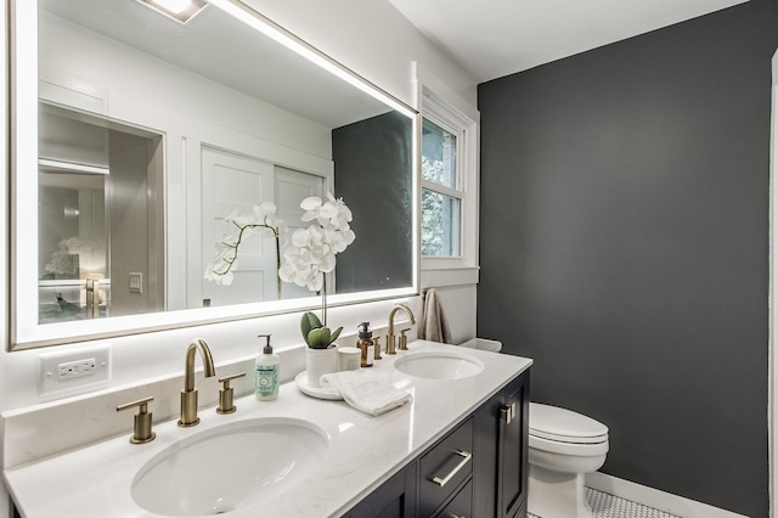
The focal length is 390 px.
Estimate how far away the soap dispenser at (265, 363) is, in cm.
104.5
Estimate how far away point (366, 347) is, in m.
1.41
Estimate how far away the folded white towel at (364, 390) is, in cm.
103.9
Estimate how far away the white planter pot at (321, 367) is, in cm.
112.4
